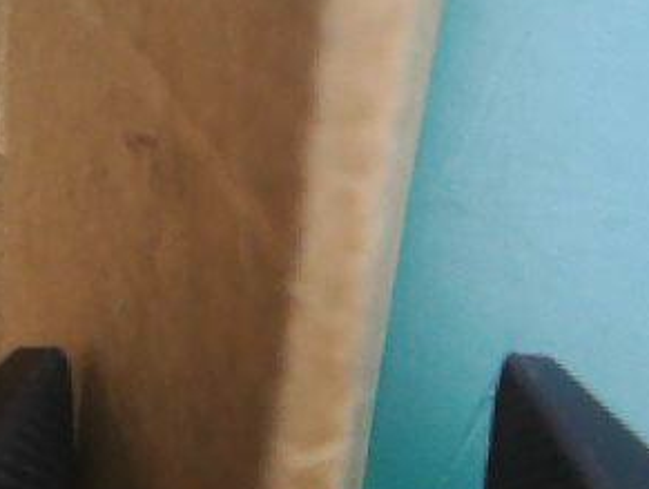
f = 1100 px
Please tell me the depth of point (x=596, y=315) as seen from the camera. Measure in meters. 0.197
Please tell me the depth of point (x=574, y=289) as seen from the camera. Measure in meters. 0.198
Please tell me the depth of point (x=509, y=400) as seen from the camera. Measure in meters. 0.114
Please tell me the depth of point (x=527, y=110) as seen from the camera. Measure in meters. 0.202
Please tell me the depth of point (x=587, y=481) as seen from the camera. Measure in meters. 0.095
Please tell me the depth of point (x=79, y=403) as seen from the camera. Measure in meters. 0.131
